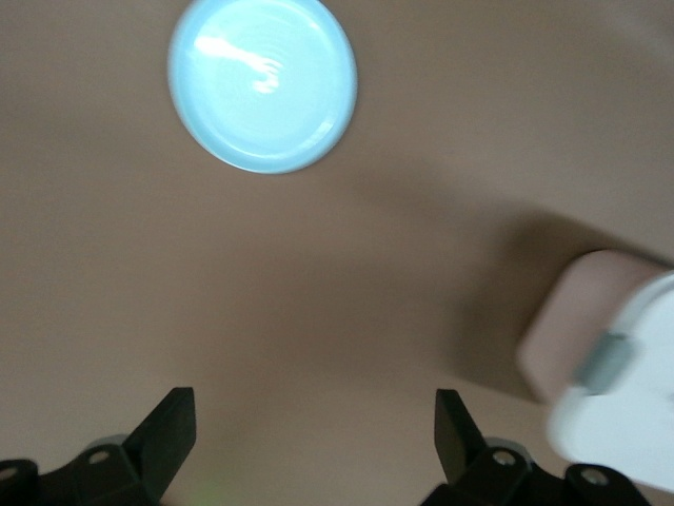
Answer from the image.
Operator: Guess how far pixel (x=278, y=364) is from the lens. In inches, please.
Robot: It's 21.7 inches away.
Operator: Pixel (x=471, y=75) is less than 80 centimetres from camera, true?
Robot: yes
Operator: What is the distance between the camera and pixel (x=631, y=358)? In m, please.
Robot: I'd estimate 0.387 metres.
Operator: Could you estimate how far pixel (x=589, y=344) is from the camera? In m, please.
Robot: Somewhere near 0.408 metres.
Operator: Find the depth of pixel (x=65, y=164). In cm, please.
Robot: Close to 45.0 centimetres.
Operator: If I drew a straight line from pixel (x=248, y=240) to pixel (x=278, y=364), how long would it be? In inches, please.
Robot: It's about 6.9 inches.
